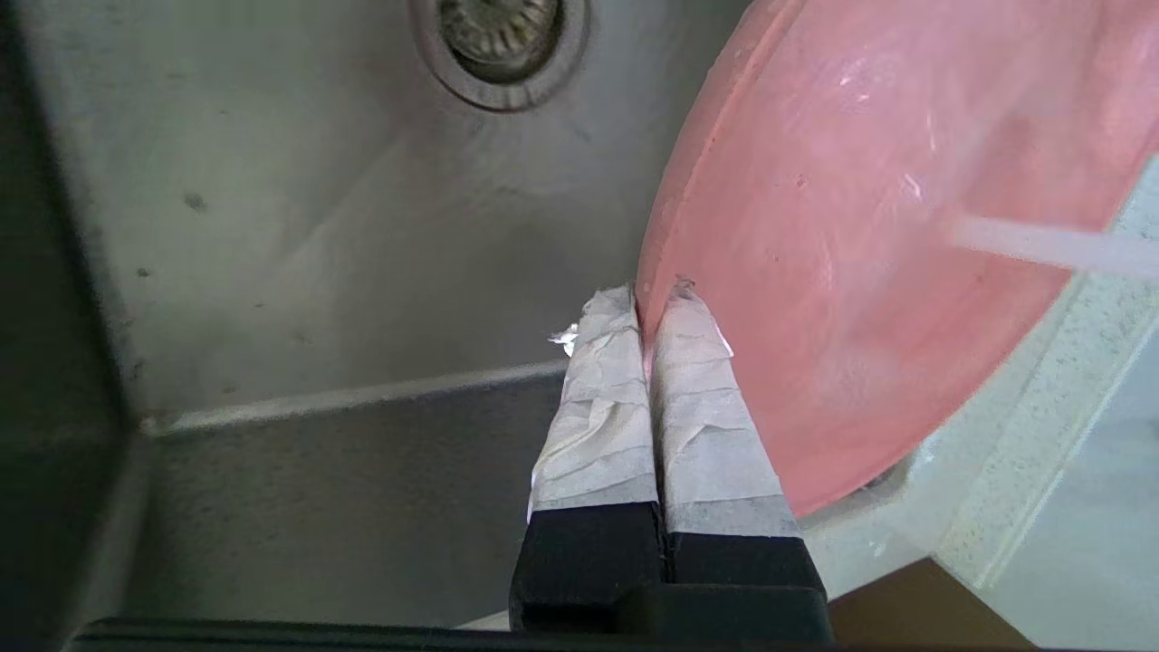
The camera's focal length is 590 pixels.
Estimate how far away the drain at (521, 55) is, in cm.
40.8
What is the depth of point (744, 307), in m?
0.175
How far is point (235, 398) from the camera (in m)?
0.399
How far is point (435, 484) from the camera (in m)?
0.384
